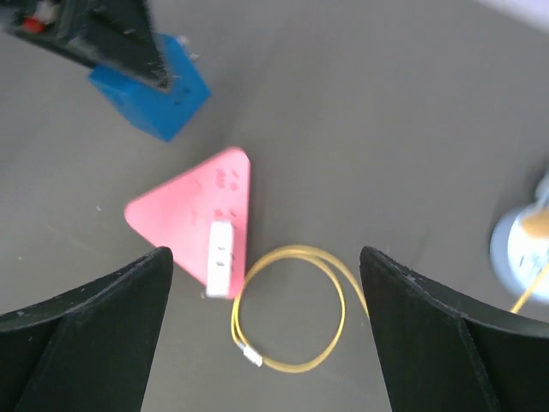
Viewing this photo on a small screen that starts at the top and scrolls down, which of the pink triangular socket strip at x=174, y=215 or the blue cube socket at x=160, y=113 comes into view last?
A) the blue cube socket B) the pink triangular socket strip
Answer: B) the pink triangular socket strip
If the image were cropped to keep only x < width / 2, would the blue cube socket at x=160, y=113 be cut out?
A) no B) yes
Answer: A) no
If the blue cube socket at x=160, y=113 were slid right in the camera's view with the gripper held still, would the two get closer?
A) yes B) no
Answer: A) yes
